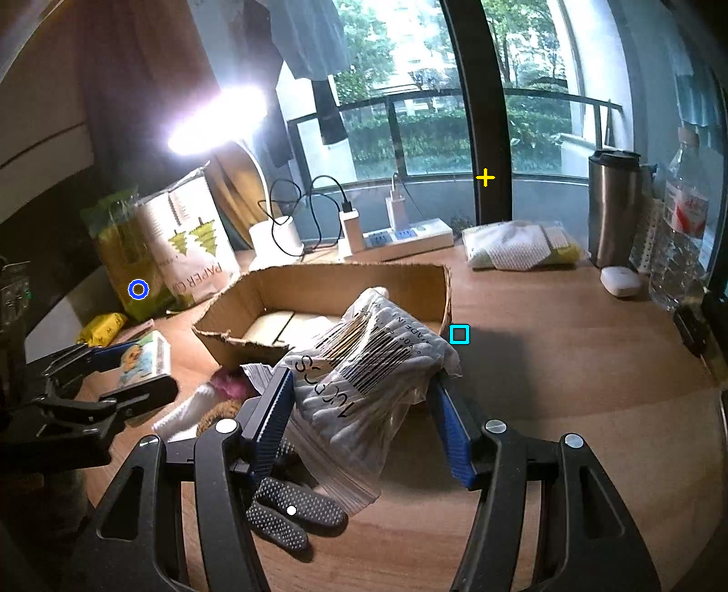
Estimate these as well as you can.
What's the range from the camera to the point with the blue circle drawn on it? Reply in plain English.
About 41.6 cm.
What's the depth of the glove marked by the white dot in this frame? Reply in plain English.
It's 15.3 cm away.
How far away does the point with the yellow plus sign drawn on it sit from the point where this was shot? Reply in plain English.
The depth is 44.7 cm.
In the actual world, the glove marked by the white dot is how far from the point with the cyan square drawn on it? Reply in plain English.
Approximately 22.7 cm.
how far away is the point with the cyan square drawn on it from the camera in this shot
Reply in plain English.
The camera is 27.7 cm from the point with the cyan square drawn on it.
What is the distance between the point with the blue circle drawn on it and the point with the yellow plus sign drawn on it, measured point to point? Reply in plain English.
It's about 69.2 cm.
